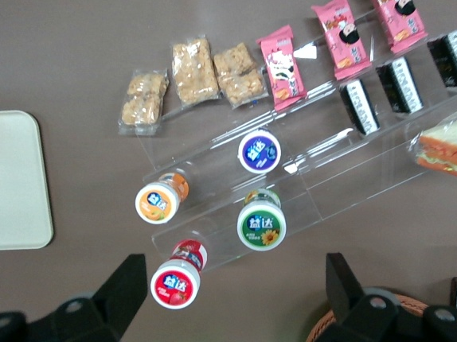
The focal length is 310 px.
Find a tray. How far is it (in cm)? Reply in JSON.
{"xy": [20, 191], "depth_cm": 58.2}
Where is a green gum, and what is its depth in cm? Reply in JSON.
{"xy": [260, 227], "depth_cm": 34.2}
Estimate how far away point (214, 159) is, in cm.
56.5
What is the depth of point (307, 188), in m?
0.57
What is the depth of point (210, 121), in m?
0.56
